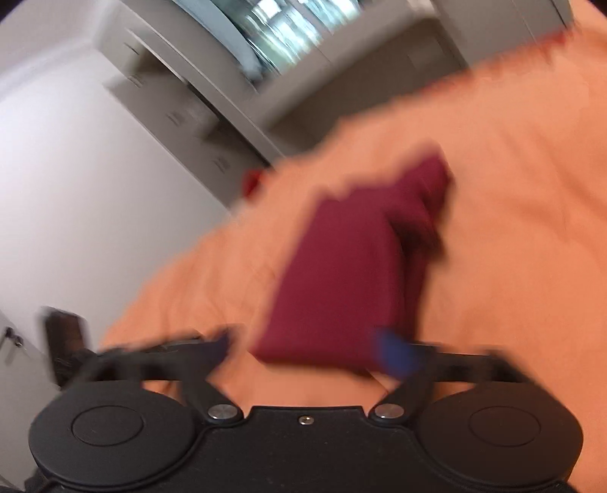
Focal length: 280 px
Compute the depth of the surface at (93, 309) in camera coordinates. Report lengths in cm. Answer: 127.9 cm.
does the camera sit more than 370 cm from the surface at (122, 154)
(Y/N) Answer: N.
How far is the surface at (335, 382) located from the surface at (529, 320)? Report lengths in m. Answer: 0.133 m.
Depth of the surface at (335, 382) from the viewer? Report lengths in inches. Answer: 7.3 in.
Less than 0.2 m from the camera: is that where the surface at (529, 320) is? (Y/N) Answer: Y.
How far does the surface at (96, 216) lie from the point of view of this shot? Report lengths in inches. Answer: 55.4 in.
